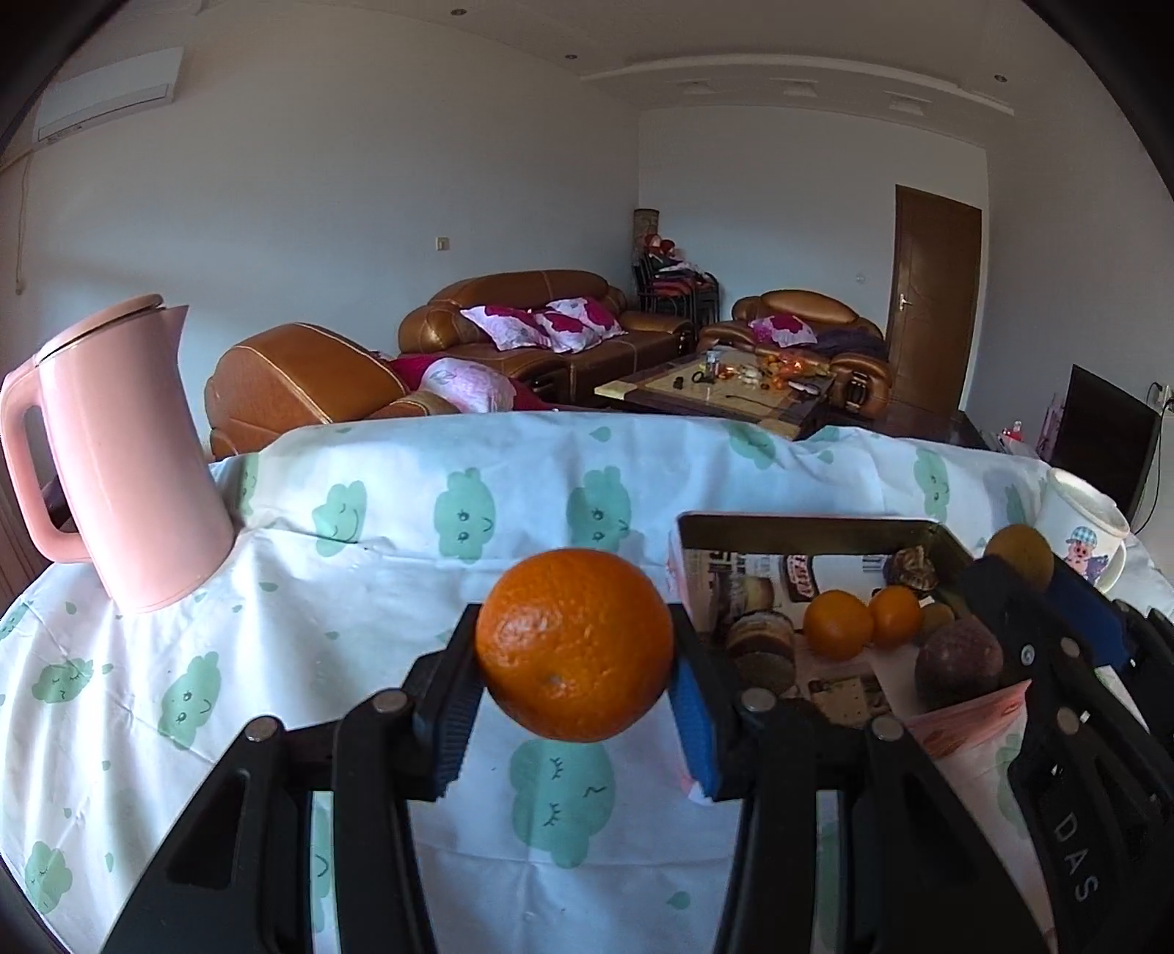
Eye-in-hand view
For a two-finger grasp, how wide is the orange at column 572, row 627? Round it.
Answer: 4 centimeters
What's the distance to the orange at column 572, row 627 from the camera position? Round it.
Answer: 9 centimeters
